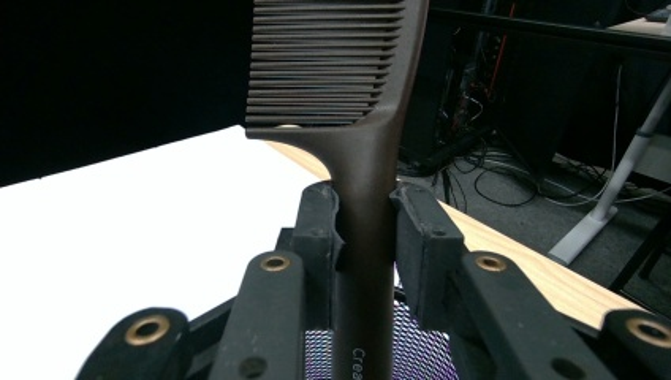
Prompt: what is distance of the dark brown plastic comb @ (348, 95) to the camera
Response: 9.7 cm

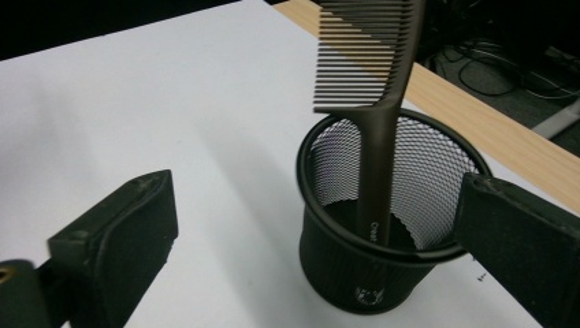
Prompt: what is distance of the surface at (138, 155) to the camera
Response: 27.5 cm

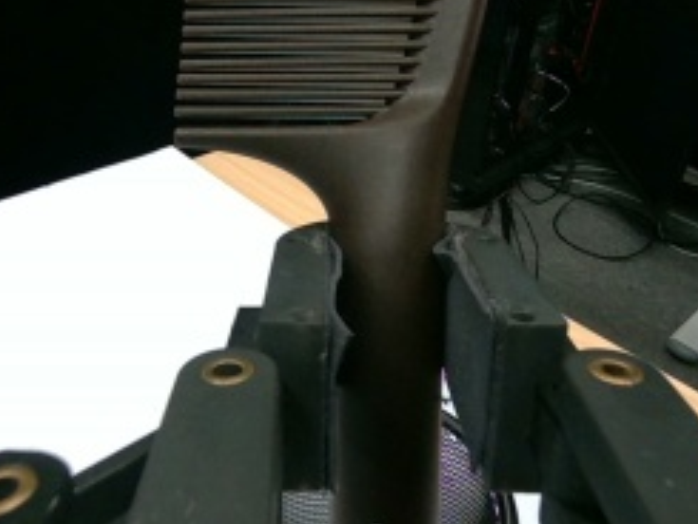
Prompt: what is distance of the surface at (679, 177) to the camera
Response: 154.2 cm

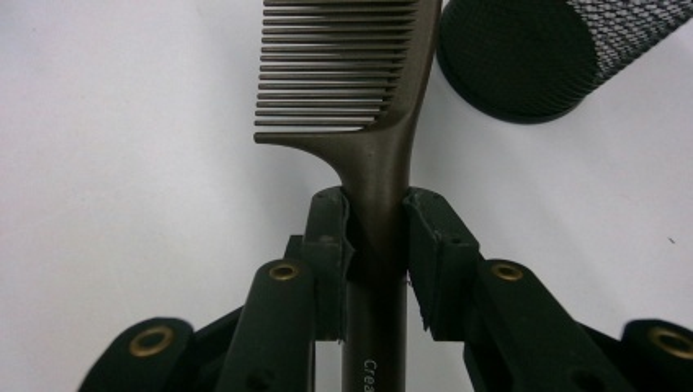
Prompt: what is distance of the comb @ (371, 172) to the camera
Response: 9.1 cm

